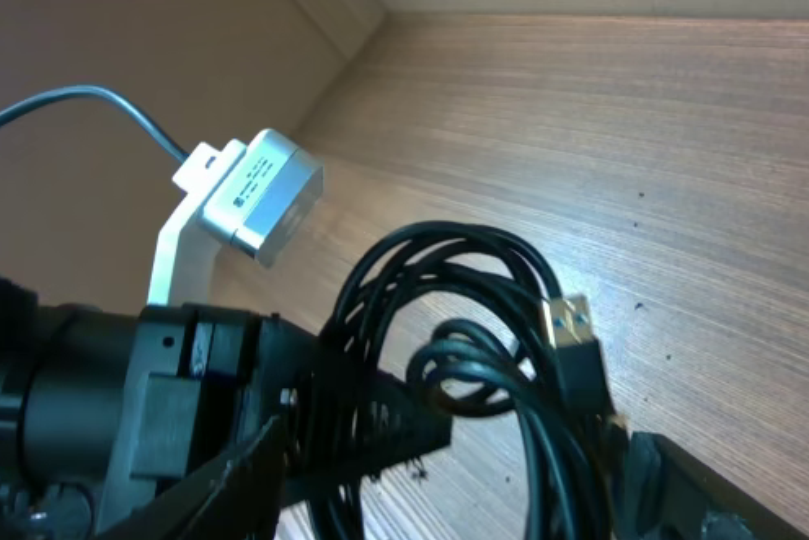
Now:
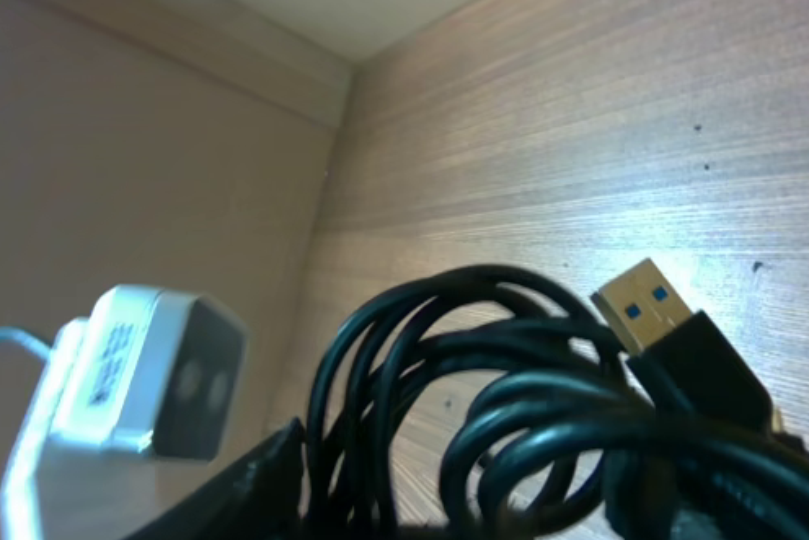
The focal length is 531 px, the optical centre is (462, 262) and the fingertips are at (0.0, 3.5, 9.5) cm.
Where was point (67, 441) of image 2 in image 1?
[208, 220]
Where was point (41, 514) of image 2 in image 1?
[175, 257]
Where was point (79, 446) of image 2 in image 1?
[215, 227]
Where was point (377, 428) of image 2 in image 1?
[393, 300]
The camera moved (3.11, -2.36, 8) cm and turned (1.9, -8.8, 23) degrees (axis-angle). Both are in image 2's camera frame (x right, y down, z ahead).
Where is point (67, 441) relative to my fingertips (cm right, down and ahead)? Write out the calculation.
In image 1: (208, 220)
Lens distortion: small
Without the rotation = (208, 220) rotated by (-1.9, 8.8, -23) degrees = (307, 320)
Shift in x = 307 - 67 = 240 px
Pixels from centre = 307 - 462 = -155 px
Depth = (focal length * move right - pixels from centre * move ahead) / shift = (531 * 3.11 - (-155) * 8) / 240 = (1651.41 - (-1240)) / 240 = 2891.41 / 240 = 12.0 cm
Right of the camera: about -9.1 cm
Down from the camera: about 4.1 cm
Offset = (right, down, depth) - fingertips = (-9.1, 4.1, 12.0) - (0.0, 3.5, 9.5) = (-9.1, 0.6, 2.5) cm
Between the fingers? no
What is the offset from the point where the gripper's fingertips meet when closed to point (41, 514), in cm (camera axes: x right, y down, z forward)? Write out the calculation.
In image 1: (175, 257)
Lens distortion: small
Without the rotation = (175, 257) rotated by (-1.9, 8.8, -23) degrees = (293, 364)
Shift in x = 293 - 41 = 252 px
Pixels from centre = 293 - 462 = -169 px
Depth = (focal length * move right - pixels from centre * move ahead) / shift = (531 * 3.11 - (-169) * 8) / 252 = (1651.41 - (-1352)) / 252 = 3003.41 / 252 = 11.9 cm
Right of the camera: about -9.6 cm
Down from the camera: about 5.7 cm
Offset = (right, down, depth) - fingertips = (-9.6, 5.7, 11.9) - (0.0, 3.5, 9.5) = (-9.6, 2.2, 2.4) cm
Between the fingers? no
